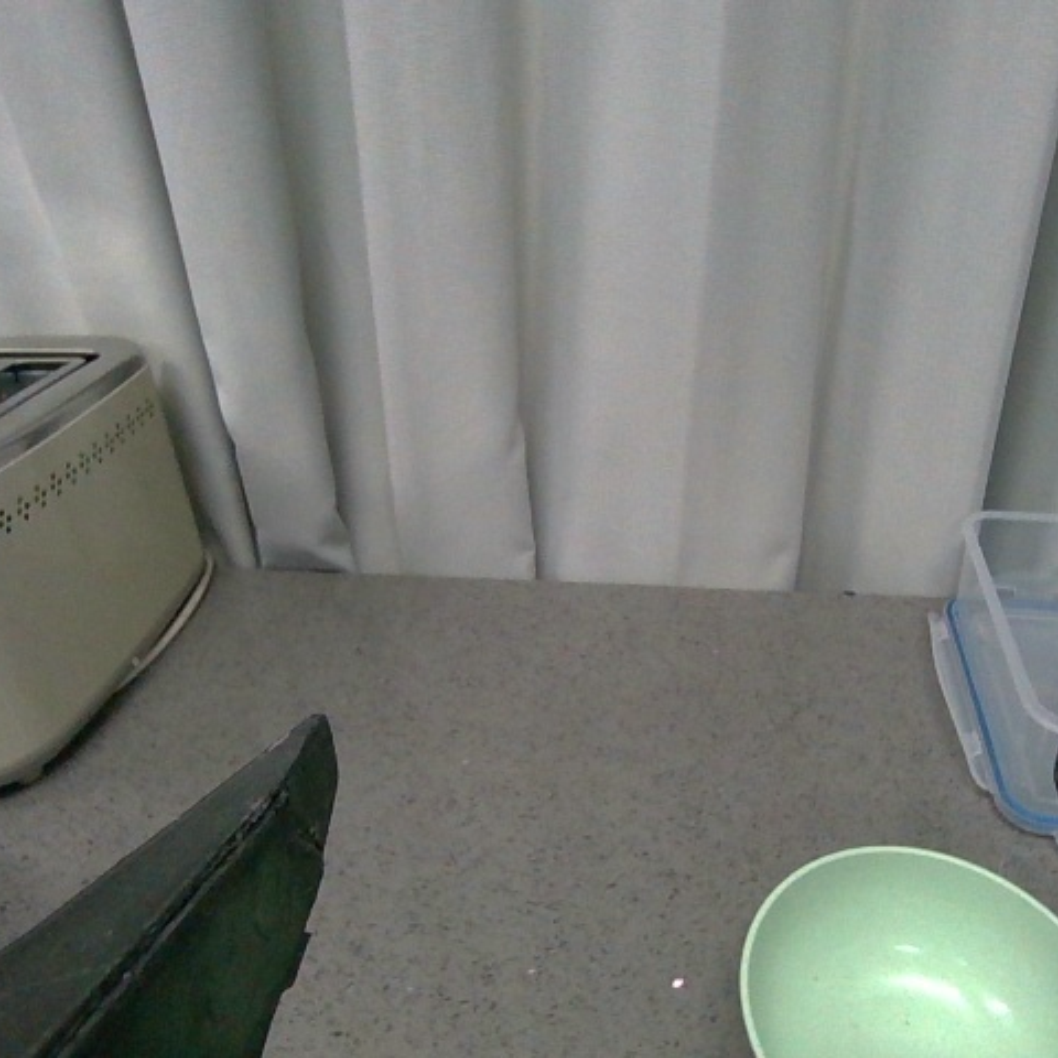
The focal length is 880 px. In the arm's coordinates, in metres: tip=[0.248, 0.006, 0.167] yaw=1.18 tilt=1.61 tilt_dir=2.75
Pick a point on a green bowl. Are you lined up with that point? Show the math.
Green bowl: at (933, 970)
Where the gripper would land if lowered straight down: below the image
Gap right in the image ~ 0.122 m
Gap up in the image ~ 0.162 m
Image right, in the arm's axes = (cos(yaw), sin(yaw)) = (cos(1.18), sin(1.18)) = (0.381, 0.925)
Image up, in the arm's axes = (-sin(yaw), cos(yaw)) = (-0.925, 0.381)
Move = gap right * image right + gap up * image up = 0.122 * (0.381, 0.925) + 0.162 * (-0.925, 0.381) = (-0.103, 0.175) m
New position = tip + move = (0.248, 0.006) + (-0.103, 0.175) = (0.145, 0.181) m
Distance to move = sqrt((-0.103)**2 + 0.175**2) = 0.203 m
Lined up (within 0.02 m)? 0.203 >= 0.02, so no
